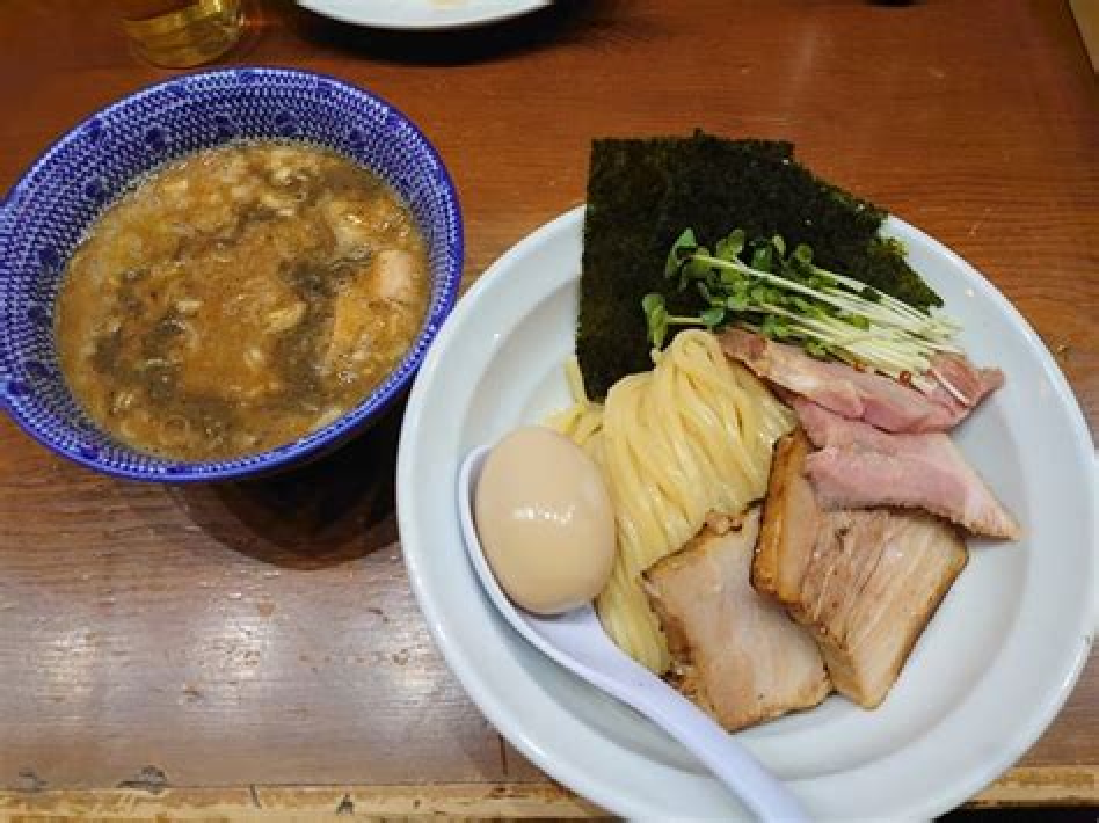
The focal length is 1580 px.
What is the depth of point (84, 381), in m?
0.530
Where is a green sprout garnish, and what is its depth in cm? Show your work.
Pixel: (796, 304)
Edge pixels: (666, 270), (958, 351)
Size in pixels = √((958 - 666)² + (351 - 270)²) = 303 px
Real size ≈ 10.1 cm
Depth = focal length × real size / size in pixels = 1580 × 10.1 / 303 = 52.7 cm
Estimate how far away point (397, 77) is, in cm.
67.0
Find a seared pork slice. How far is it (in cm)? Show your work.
Pixel: (854, 385)
Edge pixels: (722, 346), (968, 413)
Size in pixels = √((968 - 722)² + (413 - 346)²) = 255 px
Real size ≈ 8.3 cm
Depth = focal length × real size / size in pixels = 1580 × 8.3 / 255 = 51.4 cm
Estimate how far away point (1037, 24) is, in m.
0.677
